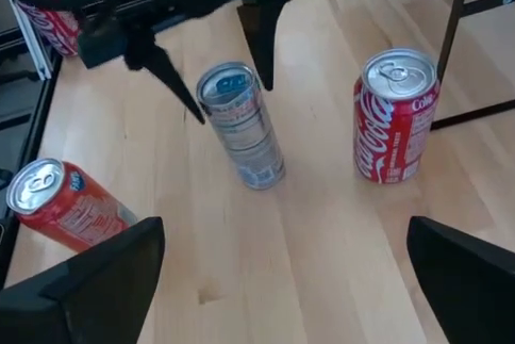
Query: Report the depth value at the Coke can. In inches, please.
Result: 10.3
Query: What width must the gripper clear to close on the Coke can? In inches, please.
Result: 2.4
